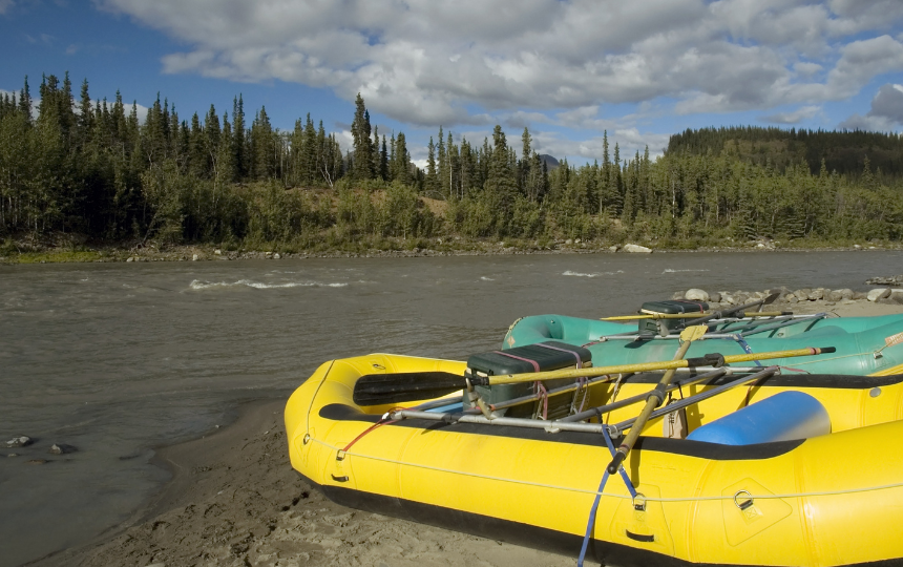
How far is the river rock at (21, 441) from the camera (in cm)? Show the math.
Opposite edges: (5, 445), (32, 439)
Real size: about 28.7 cm
Size in the image = sqrt((32 - 5)^2 + (445 - 439)^2) = 28 px
Focal length: about 600 px
Distance = focal length * real size / size in the image = 600 * 28.7 / 28 = 615.0 cm
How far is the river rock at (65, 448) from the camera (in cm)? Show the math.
Opposite edges: (50, 448), (77, 448)
Real size: about 27.1 cm
Size in the image = 77 - 50 = 27 px
Distance = focal length * real size / size in the image = 600 * 27.1 / 27 = 602.2 cm
